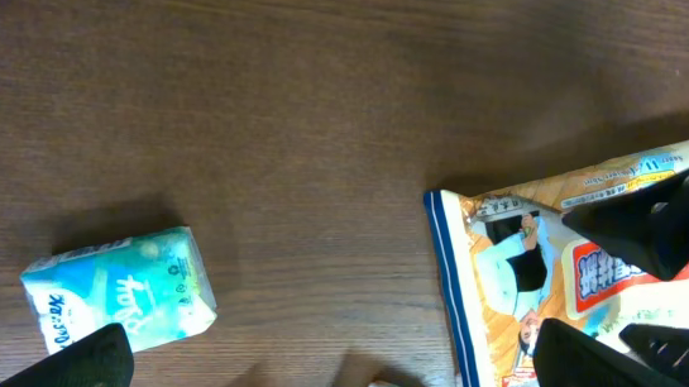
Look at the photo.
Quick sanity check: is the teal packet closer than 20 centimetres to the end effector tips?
Yes.

